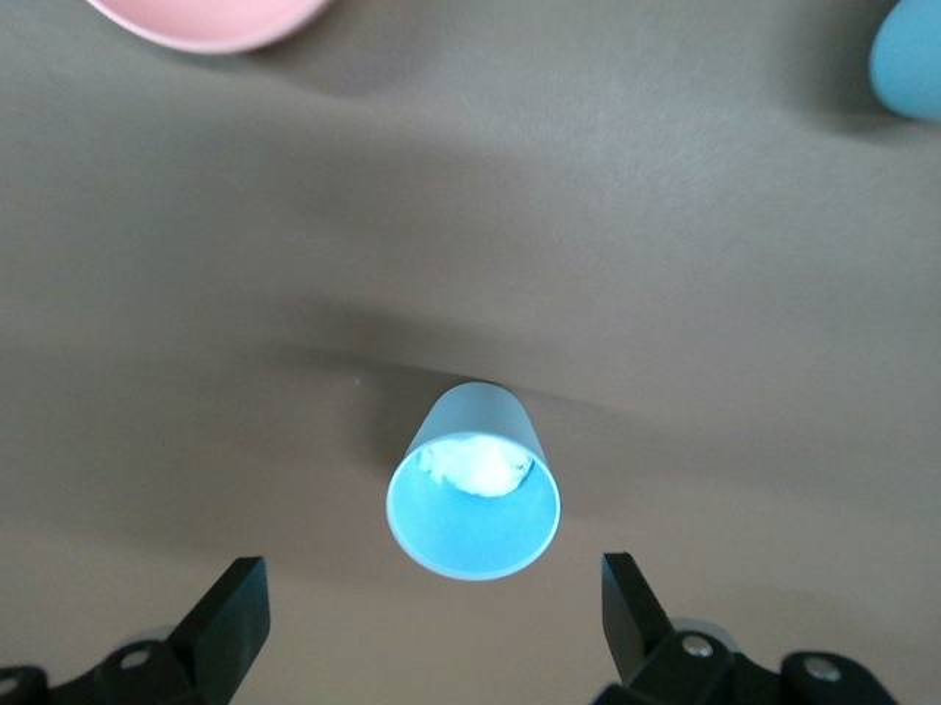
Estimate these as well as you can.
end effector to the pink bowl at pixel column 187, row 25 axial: 84 mm
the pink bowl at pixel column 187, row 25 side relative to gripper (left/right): Left
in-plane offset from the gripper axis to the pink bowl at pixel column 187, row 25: 103 mm to the left, 183 mm up
